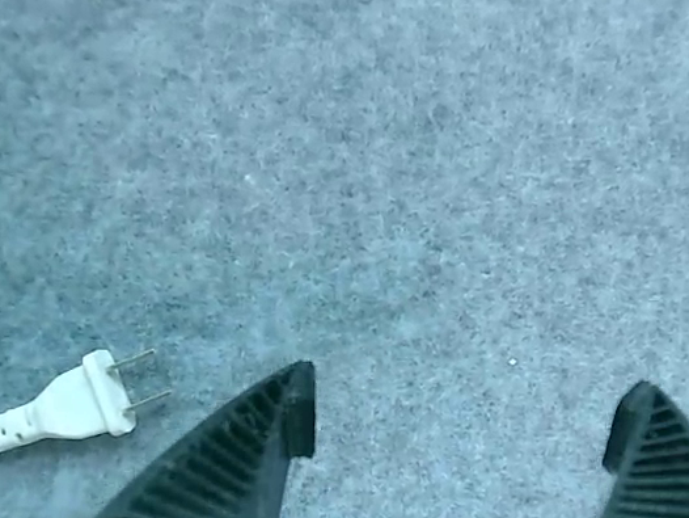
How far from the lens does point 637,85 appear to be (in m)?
0.19

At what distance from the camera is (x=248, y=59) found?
0.18 metres

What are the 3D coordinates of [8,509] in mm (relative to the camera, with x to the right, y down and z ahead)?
(-95, 70, 167)

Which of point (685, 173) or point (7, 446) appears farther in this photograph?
point (685, 173)

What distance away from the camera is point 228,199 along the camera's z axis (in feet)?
0.58

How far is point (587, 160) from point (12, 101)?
0.573 ft

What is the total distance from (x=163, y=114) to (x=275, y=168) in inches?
1.44

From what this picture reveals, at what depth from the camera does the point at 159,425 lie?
17.2cm

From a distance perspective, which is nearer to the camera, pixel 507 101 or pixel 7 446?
pixel 7 446

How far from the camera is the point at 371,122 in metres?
0.18

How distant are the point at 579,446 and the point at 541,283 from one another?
5.1cm

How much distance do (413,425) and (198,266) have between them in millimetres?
80

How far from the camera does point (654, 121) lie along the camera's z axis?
0.19 metres

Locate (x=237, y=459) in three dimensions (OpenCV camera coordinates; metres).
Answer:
(-0.017, 0.033, 0.097)

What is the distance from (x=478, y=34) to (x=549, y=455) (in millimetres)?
133

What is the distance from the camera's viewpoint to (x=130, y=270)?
17.5cm

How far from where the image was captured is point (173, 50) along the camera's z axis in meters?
0.18

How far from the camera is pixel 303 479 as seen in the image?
17.3 centimetres

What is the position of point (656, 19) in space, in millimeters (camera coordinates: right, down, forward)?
(102, -78, 193)

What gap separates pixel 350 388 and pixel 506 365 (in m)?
0.05
